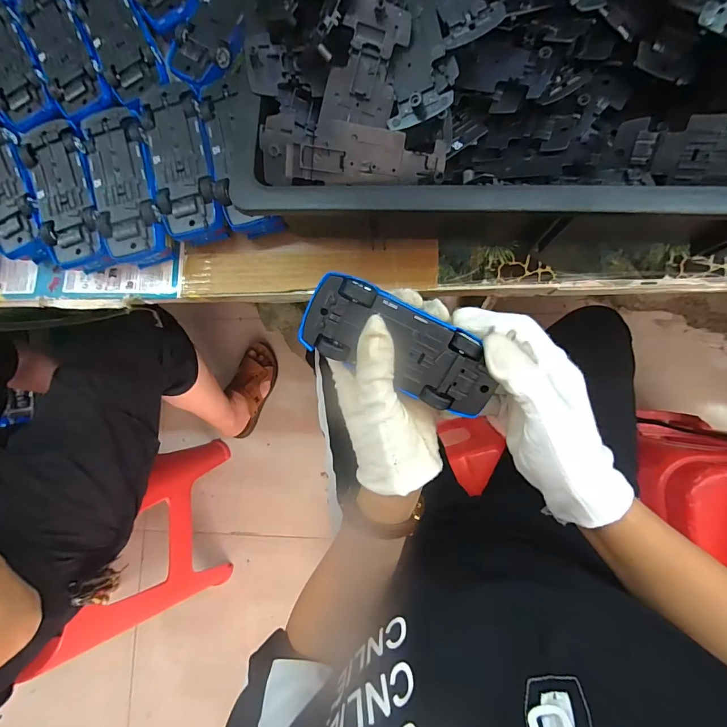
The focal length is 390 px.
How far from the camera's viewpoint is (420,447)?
0.254 metres

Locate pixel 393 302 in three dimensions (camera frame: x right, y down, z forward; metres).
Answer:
(0.018, -0.037, 0.238)

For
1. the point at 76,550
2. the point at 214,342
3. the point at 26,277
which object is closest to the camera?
the point at 26,277

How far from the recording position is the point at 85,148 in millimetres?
341

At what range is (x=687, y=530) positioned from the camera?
1.585ft

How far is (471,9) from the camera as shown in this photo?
0.253 meters

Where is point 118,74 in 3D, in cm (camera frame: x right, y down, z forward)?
(-22.3, -26.3, 35.2)

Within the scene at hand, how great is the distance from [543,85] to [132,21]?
1.204ft

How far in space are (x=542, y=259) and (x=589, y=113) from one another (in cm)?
10.8

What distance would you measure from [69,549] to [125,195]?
0.489m

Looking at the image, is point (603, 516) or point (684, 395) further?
point (684, 395)

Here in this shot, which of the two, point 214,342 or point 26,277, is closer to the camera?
point 26,277

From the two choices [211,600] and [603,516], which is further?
[211,600]

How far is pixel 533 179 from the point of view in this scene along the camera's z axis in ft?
0.928

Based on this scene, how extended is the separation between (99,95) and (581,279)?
46.0 cm

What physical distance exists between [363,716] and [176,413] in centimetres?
98.0

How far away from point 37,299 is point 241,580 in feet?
3.010

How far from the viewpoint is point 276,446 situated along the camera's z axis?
106.2 cm

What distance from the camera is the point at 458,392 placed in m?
0.252

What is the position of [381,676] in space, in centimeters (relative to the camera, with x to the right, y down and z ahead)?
(1.0, 17.7, 21.9)

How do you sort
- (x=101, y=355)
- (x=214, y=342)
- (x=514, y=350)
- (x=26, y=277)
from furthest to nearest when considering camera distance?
1. (x=214, y=342)
2. (x=101, y=355)
3. (x=26, y=277)
4. (x=514, y=350)

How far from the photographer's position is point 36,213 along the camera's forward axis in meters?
0.343

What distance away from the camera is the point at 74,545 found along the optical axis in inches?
21.24
